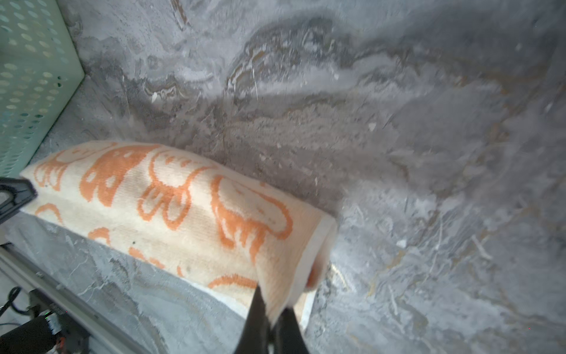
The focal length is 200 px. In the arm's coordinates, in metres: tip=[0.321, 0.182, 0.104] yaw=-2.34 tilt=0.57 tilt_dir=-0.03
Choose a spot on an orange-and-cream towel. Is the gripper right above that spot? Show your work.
Orange-and-cream towel: pixel (154, 201)
Where the gripper would land: (308, 228)
Offset right in the image: about -0.087 m
Offset up in the image: about 0.031 m
Image right, in the arm's axes = (cos(yaw), sin(yaw)) = (cos(-2.34), sin(-2.34)) = (-0.696, -0.718)
Image up, in the arm's axes = (-sin(yaw), cos(yaw)) = (0.718, -0.696)
Move = offset right * image right + offset up * image up = -0.087 * (-0.696, -0.718) + 0.031 * (0.718, -0.696) = (0.083, 0.041) m
Goal = tip + move = (0.321, 0.182) + (0.083, 0.041) = (0.404, 0.223) m
Length of the move = sqrt(0.083^2 + 0.041^2) = 0.093 m
Lined up (within 0.02 m)? 0.093 >= 0.02, so no
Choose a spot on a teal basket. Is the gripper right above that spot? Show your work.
Teal basket: pixel (42, 74)
Where the gripper would land: (308, 228)
Offset right in the image: about -0.336 m
Offset up in the image: about 0.162 m
Image right, in the arm's axes = (cos(yaw), sin(yaw)) = (cos(-2.34), sin(-2.34)) = (-0.696, -0.718)
Image up, in the arm's axes = (-sin(yaw), cos(yaw)) = (0.718, -0.696)
Move = offset right * image right + offset up * image up = -0.336 * (-0.696, -0.718) + 0.162 * (0.718, -0.696) = (0.350, 0.128) m
Goal = tip + move = (0.321, 0.182) + (0.350, 0.128) = (0.671, 0.310) m
Length of the move = sqrt(0.350^2 + 0.128^2) = 0.373 m
Lined up (within 0.02 m)? 0.373 >= 0.02, so no
